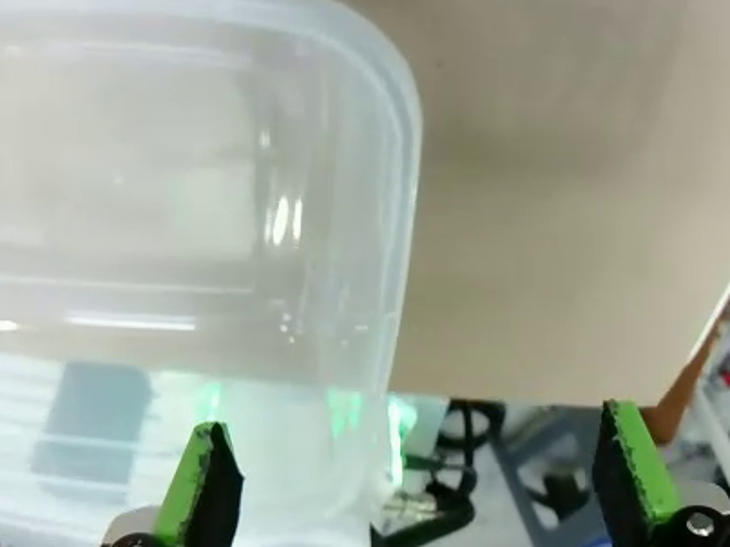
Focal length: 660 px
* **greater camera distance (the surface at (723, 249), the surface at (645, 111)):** The surface at (723, 249).
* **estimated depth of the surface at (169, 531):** 105mm.
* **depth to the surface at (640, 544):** 99mm.
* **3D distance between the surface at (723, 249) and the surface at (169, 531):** 294mm.
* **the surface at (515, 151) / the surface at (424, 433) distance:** 306mm.
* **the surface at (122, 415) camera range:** 343mm.
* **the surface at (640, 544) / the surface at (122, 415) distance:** 306mm.
